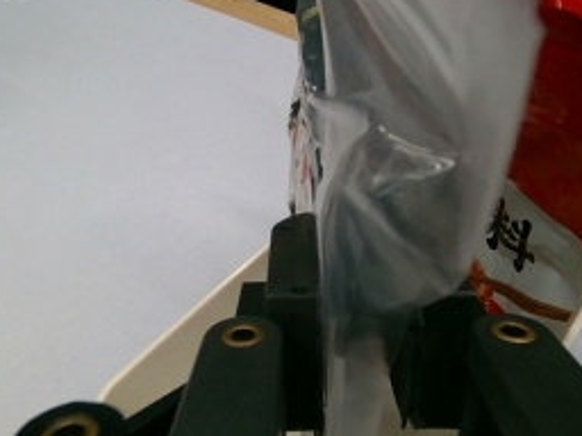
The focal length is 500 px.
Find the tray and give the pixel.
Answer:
(192,344)

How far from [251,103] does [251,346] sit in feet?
1.289

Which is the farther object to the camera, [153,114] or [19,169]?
[153,114]

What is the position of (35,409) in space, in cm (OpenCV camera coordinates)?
(-13.5, 10.1, 26.2)

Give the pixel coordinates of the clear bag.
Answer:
(405,178)

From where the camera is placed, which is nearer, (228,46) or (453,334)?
(453,334)

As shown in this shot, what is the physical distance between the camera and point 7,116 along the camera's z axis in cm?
43.9

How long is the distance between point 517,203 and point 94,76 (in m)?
0.431

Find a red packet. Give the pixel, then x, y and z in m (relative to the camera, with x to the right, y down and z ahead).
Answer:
[562, 166], at (0.084, -0.016, 0.149)

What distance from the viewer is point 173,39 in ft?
1.712

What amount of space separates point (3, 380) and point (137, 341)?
0.240 feet

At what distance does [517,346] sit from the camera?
6.7cm

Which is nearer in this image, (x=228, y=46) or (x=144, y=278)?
(x=144, y=278)

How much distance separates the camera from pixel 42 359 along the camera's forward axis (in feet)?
0.925

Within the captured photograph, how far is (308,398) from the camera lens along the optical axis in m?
0.081

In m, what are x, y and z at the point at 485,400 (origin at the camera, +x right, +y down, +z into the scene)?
(0.027, 0.025, 0.066)

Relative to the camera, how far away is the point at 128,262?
32.7 cm

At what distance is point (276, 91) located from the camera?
17.69 inches

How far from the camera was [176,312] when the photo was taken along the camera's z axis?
0.983ft

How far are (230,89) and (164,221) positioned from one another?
16.5 cm
